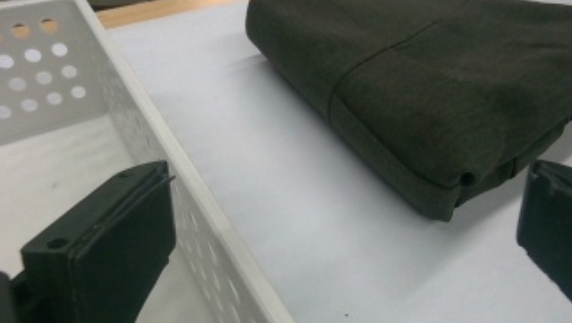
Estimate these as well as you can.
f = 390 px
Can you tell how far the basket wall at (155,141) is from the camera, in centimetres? 15 centimetres.
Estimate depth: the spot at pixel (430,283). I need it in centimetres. 19 centimetres.
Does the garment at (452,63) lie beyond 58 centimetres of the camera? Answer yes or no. No.
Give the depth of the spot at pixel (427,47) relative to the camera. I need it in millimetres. 254 millimetres.
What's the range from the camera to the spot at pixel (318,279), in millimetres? 194 millimetres.
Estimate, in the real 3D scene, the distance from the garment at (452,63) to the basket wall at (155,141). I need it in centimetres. 19 centimetres.
